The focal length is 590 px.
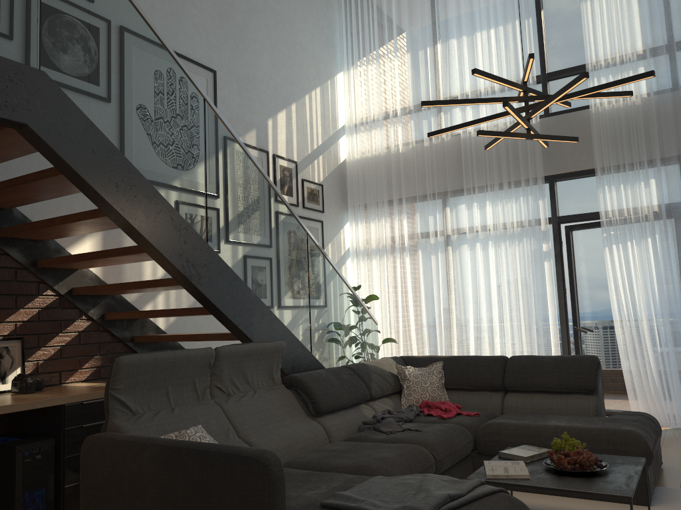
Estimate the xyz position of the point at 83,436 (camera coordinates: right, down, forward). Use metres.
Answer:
(-1.44, 1.02, 3.31)

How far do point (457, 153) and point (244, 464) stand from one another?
17.0 ft

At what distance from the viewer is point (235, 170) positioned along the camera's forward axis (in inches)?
148

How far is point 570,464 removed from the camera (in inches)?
109

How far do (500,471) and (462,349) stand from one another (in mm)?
3531

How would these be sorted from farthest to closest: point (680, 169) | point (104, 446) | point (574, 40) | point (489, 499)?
1. point (574, 40)
2. point (680, 169)
3. point (104, 446)
4. point (489, 499)

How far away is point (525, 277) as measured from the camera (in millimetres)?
6095

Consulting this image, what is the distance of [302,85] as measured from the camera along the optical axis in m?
6.66

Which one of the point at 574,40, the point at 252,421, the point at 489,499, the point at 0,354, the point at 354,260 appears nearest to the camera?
the point at 489,499

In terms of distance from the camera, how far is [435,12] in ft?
22.5

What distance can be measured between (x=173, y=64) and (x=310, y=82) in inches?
142

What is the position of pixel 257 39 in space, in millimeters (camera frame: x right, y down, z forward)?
(-845, -2203, 6019)

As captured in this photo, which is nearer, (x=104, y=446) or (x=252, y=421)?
(x=104, y=446)

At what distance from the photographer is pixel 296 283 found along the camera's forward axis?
167 inches

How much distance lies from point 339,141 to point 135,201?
14.8 ft

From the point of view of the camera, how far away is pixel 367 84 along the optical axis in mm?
7093

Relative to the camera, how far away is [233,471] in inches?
83.0

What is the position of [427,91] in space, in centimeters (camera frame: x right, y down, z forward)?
(101, -190, 683)

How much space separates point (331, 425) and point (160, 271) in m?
1.95

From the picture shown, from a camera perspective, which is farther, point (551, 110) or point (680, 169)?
point (551, 110)

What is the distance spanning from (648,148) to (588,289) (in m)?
1.51

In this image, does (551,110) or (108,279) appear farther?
(551,110)

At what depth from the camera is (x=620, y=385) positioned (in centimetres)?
586
